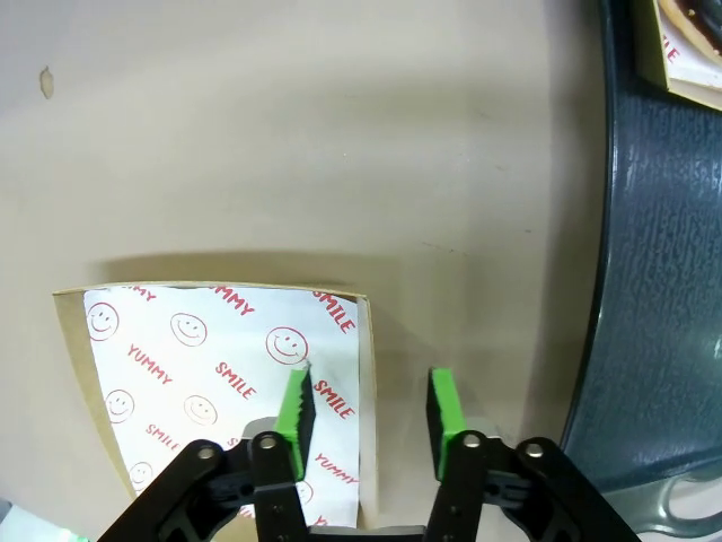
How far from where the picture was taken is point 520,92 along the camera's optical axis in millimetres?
125

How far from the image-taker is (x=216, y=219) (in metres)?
0.15

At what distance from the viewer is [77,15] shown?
12.2 cm

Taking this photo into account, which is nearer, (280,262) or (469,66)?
(469,66)

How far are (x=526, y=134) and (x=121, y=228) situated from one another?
0.17m

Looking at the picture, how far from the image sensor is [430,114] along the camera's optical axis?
131 mm

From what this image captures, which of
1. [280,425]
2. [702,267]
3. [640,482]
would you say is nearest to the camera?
[280,425]

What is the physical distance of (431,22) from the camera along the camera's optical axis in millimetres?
120

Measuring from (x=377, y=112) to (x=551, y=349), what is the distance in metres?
0.12

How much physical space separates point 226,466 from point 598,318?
5.59 inches

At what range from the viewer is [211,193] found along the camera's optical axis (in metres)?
0.15

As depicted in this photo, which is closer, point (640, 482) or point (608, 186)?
point (608, 186)

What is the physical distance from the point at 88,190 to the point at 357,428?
16.3cm

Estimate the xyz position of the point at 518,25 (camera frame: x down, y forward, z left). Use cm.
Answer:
(-9.0, 11.7, -5.5)

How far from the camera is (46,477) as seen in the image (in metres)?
0.23

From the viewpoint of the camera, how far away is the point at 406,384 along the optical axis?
16.8cm

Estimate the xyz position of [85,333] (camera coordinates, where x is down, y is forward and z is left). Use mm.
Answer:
(23, 149, 121)

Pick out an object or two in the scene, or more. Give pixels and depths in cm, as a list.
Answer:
- tan tabletop [282,137]: 13.8 cm
- empty lined cardboard box [213,361]: 17.2 cm
- dark blue-grey tray [661,283]: 13.8 cm
